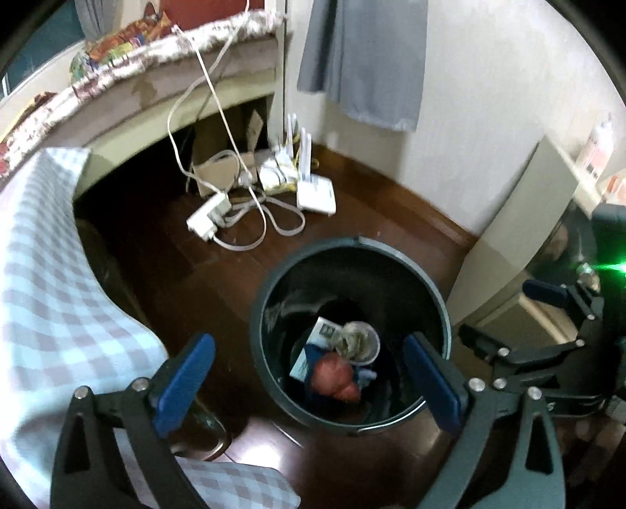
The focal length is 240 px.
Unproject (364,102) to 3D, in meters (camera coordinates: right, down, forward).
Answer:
(0.114, -0.324, 0.380)

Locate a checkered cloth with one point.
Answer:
(47, 274)

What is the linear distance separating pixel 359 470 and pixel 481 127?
2.582ft

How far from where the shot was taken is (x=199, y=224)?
1.930 ft

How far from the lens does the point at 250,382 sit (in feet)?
1.429

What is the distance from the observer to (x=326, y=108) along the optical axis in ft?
2.113

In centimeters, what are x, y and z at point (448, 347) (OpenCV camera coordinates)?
(17.1, 9.6, 23.9)

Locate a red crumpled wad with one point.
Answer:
[337,378]

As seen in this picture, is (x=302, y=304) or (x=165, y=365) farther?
(x=302, y=304)

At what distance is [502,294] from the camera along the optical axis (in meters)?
0.254

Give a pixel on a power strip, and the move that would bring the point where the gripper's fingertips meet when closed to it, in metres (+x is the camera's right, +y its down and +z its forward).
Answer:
[207,217], offset (-0.264, -0.167, 0.468)

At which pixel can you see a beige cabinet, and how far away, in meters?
(509, 235), 0.327 meters

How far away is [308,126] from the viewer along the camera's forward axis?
29.54 inches

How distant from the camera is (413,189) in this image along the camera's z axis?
648 mm

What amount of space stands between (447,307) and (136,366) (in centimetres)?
58.6

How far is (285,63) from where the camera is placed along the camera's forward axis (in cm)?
58.1

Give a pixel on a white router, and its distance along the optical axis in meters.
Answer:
(317, 194), 0.675 meters

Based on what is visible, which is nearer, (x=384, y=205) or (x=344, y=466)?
(x=344, y=466)

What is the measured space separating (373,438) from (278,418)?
19.8 cm

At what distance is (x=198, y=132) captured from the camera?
2.273 ft

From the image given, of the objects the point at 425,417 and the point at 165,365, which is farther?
the point at 425,417

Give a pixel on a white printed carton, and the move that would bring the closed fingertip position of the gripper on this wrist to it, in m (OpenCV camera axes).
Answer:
(323, 333), offset (0.034, 0.094, 0.324)

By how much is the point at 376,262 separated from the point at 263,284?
16.3 cm
